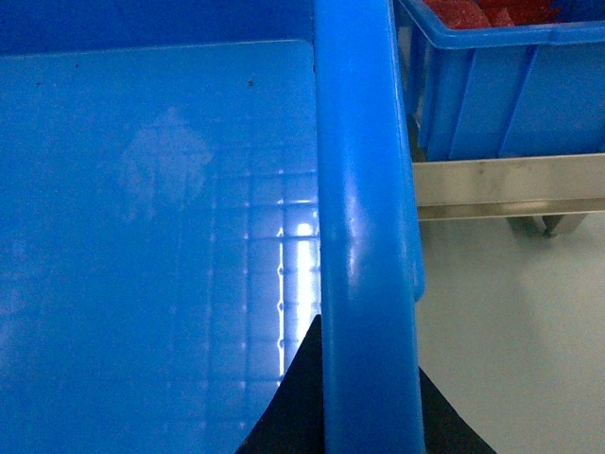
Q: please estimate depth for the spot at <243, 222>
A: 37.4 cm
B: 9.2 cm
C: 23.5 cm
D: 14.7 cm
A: C
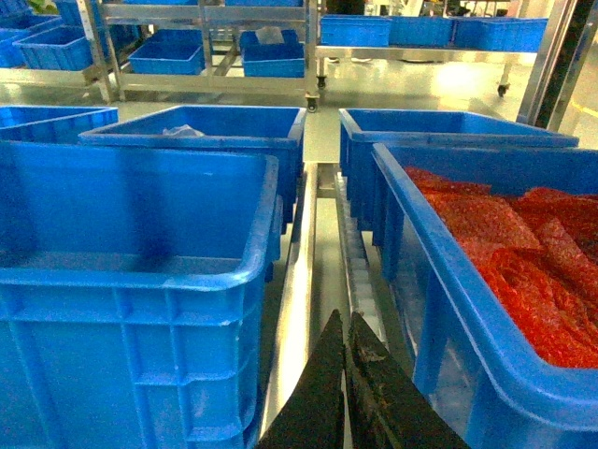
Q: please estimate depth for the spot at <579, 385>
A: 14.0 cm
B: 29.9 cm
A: A
